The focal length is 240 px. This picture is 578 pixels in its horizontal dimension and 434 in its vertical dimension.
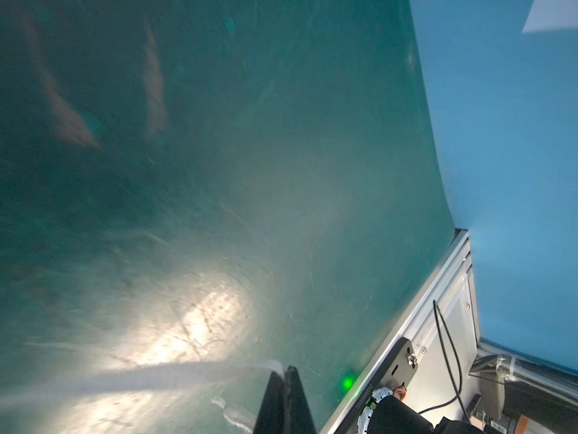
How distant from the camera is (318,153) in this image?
0.22 metres

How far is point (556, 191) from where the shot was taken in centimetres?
30.0

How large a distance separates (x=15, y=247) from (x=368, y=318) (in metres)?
0.30

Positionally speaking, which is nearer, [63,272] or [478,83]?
[63,272]

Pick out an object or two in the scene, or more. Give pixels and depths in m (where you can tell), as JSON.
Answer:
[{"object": "black plate", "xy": [397, 364], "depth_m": 0.313}, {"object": "flat white lace", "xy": [166, 377]}]

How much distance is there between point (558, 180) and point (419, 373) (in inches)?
11.79

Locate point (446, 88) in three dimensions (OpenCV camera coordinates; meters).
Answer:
(0.188, -0.141, 0.310)

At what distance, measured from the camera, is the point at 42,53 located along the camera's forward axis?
118 mm

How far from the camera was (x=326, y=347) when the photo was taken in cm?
24.6

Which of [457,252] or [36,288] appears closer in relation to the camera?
[36,288]

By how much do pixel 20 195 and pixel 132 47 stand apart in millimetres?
91

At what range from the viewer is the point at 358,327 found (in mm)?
275

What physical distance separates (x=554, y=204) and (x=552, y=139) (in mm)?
79

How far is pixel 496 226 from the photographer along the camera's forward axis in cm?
36.4

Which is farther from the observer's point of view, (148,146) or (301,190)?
(301,190)

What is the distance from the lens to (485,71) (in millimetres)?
285

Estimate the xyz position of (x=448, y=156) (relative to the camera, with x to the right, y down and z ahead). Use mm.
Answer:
(217, -75, 346)

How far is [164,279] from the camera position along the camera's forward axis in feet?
0.50
